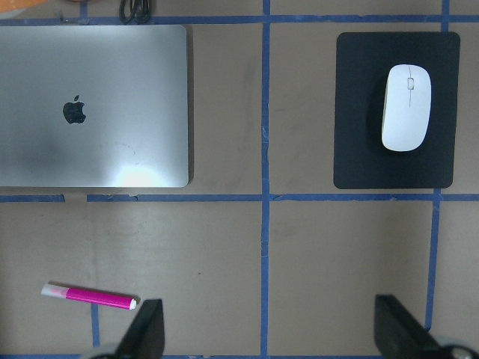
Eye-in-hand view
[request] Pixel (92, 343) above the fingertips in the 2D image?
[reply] Nope.
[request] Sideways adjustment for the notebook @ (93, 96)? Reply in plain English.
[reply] Centering the tool tip on the notebook @ (93, 96) calls for a sideways translation of 20.7 cm left.
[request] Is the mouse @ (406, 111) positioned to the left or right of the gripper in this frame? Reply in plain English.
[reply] To bring the tool in line with the mouse @ (406, 111), nudge it right.
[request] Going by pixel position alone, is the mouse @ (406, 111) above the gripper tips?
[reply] Yep.
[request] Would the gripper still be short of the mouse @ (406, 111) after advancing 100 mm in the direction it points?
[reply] yep
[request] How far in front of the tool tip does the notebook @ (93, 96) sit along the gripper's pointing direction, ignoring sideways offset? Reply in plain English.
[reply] The forward distance from the fingertips along the gripper's pointing direction to the notebook @ (93, 96) is 31.5 cm.
